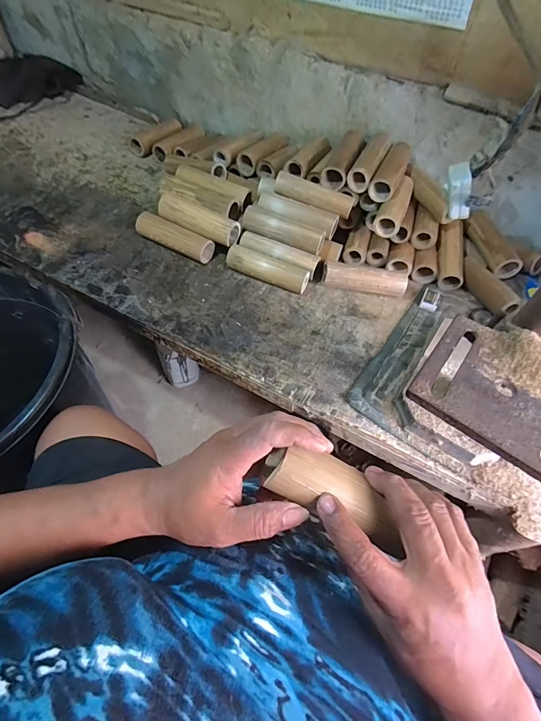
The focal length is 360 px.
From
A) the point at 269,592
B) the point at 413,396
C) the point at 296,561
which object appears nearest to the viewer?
the point at 269,592

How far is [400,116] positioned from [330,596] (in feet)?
3.21

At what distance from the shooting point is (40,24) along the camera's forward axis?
1.17 meters

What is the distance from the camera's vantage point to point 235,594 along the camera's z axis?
0.864 feet

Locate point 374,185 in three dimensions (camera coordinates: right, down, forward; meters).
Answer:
(0.233, -0.392, 0.806)

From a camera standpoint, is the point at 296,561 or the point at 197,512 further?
the point at 296,561

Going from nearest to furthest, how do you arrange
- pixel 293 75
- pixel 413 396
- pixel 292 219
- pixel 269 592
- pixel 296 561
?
pixel 269 592 < pixel 296 561 < pixel 413 396 < pixel 292 219 < pixel 293 75

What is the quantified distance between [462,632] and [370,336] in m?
0.56

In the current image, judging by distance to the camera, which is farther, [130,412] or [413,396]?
[130,412]

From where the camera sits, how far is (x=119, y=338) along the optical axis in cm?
132.9

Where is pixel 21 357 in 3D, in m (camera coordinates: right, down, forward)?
(-0.614, -0.007, 0.890)

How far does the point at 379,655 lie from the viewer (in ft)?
0.85

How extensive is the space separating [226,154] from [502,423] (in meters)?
0.90

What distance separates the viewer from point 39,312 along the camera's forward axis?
0.87m

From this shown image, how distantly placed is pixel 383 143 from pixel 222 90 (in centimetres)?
49.7

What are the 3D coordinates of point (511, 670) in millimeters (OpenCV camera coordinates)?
(158, 204, 237)

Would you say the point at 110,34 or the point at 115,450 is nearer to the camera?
the point at 115,450

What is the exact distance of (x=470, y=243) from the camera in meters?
0.89

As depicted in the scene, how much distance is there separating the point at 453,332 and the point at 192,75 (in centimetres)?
106.1

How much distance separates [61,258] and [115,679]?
81.9 cm

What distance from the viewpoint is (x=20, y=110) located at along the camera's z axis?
114.8 cm

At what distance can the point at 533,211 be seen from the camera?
85.2cm

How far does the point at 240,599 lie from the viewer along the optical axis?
26.1cm
